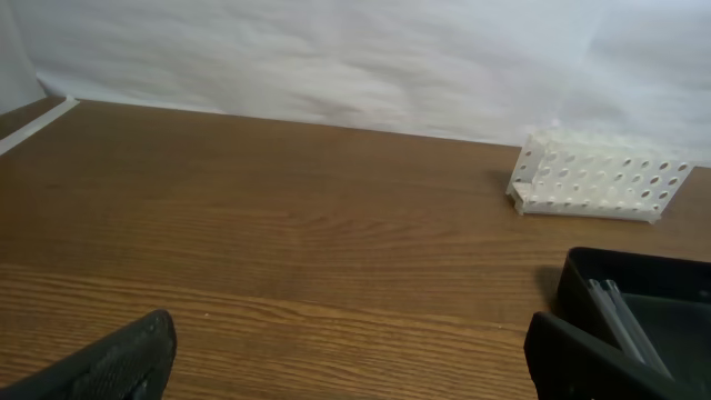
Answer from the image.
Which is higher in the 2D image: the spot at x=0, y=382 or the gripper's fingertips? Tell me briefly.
In the 2D image, the gripper's fingertips appear higher than the spot at x=0, y=382.
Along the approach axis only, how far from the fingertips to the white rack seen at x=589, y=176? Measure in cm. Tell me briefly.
About 33.2cm, forward only.
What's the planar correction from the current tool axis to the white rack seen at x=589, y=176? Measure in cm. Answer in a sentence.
It's 27.8cm right and 8.8cm down in the gripper's frame.
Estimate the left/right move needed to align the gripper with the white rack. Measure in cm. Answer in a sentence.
That's 27.8cm right.
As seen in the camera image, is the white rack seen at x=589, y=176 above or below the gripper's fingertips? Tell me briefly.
The white rack seen at x=589, y=176 appears above the gripper's fingertips in the camera image.
